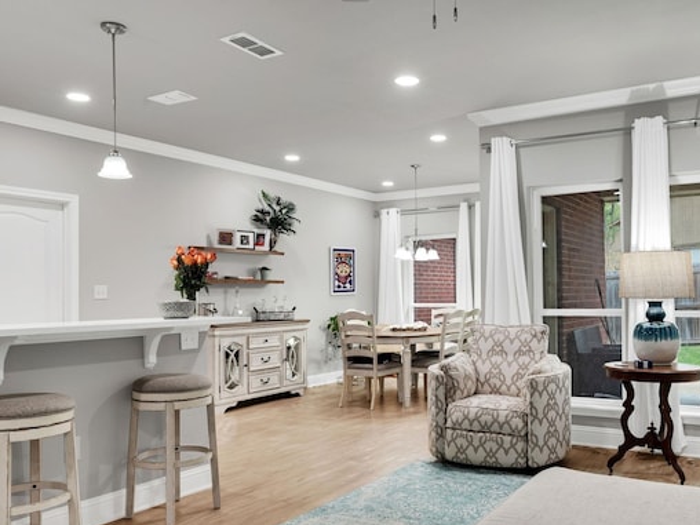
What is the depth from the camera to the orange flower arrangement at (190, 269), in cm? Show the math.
Edge pixels: (193, 246), (193, 300)
Real size parallel to the image plane ≈ 30.3 cm
Apparent size = 300 - 246 = 54 px
Focal length ≈ 620 px
Depth = focal length × real size / apparent size = 620 × 30.3 / 54 = 347.9 cm
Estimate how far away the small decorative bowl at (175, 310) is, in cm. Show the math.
Edge pixels: (160, 309), (195, 308)
Real size parallel to the image plane ≈ 19.2 cm
Apparent size = √((195 - 160)² + (309 - 308)²) = 35 px
Depth = focal length × real size / apparent size = 620 × 19.2 / 35 = 340.1 cm
